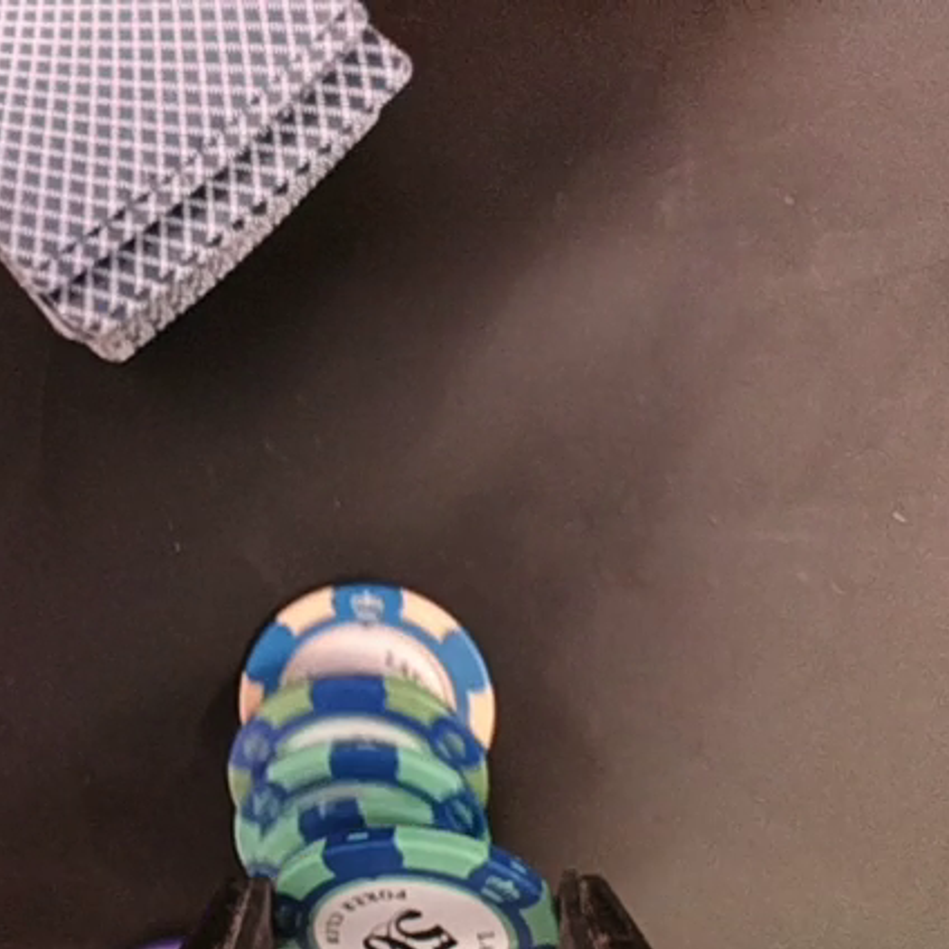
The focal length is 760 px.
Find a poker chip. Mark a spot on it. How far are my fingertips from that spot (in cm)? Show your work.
Where the fingertips would meet: pixel (416, 913), depth: about 9.4 cm
Poker chip: pixel (372, 627), depth: about 11.3 cm
Ahead = object depth - fingertip depth = 11.3 - 9.4 = 1.9 cm
Right of the fingertips: about -0.7 cm
Down from the fingertips: about -3.7 cm
Distance = sqrt(ahead^2 + right^2 + down^2) = sqrt(1.9^2 + (-0.7)^2 + (-3.7)^2) = 4.2 cm
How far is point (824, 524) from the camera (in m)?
0.115
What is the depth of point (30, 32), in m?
0.089
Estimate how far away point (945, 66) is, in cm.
10.9
